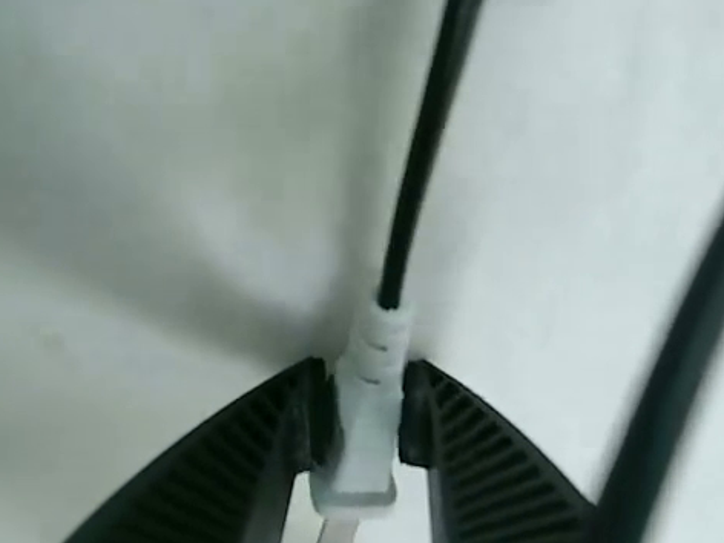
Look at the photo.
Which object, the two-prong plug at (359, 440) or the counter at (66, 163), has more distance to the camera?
The two-prong plug sits farther back.
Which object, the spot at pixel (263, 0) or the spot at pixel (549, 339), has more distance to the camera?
The spot at pixel (549, 339) sits farther back.
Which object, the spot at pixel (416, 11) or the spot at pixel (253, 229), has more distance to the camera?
The spot at pixel (253, 229) sits farther back.
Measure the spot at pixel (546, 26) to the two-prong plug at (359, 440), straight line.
Looks like 3 inches.
